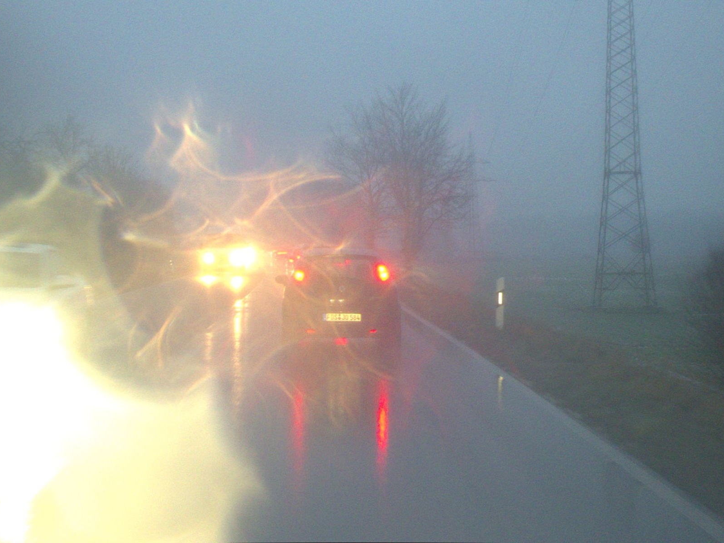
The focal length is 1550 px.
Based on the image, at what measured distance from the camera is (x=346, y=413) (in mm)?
20502

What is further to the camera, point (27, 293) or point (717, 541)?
point (27, 293)

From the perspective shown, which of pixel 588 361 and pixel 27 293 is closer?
pixel 27 293

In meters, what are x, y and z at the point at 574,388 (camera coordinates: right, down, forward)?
(2.19, 1.19, 16.00)

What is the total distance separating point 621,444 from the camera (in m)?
12.2

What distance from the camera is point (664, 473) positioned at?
35.4 ft

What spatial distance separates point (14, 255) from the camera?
16710 millimetres

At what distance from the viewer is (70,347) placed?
16.9 metres

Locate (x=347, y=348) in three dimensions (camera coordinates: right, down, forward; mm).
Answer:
(-186, 1007, 20487)

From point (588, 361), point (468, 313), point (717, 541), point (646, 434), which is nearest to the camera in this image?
point (717, 541)

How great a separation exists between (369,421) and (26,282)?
5557mm

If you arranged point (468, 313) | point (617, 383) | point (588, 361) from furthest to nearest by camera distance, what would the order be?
point (468, 313) → point (588, 361) → point (617, 383)

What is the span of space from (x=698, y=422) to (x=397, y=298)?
8.16 metres

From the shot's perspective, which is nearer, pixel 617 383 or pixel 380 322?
pixel 617 383

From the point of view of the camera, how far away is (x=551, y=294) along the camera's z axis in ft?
81.2

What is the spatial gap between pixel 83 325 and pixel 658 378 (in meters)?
6.29

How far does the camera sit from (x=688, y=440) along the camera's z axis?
38.3 feet

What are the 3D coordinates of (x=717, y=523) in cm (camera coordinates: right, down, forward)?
(200, 140, 871)

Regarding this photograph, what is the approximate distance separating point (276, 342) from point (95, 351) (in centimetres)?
420

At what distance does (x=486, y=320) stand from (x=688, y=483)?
48.0ft

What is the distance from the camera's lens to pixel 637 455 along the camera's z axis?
11501mm

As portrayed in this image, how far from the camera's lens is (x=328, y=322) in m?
20.5

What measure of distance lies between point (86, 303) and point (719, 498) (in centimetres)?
954
